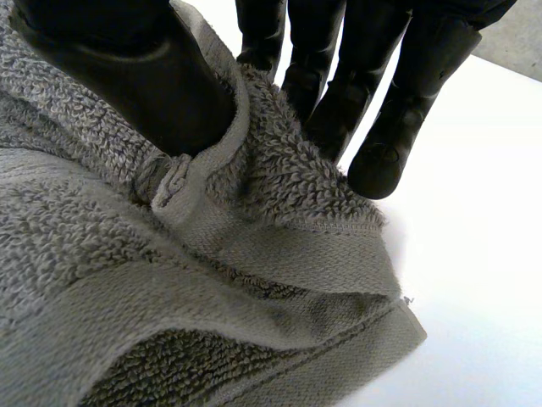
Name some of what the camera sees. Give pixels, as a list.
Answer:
- towel (169, 280)

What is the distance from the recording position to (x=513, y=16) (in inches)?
20.26

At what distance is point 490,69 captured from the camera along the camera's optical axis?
0.520m

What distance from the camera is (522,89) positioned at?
0.477 m

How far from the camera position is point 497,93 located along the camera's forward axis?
0.454 metres

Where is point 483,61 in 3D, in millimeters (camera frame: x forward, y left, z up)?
(542, -354, 229)

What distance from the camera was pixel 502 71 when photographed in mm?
523

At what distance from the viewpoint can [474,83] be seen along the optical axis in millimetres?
469

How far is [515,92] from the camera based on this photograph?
1.525ft

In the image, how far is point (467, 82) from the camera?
467mm
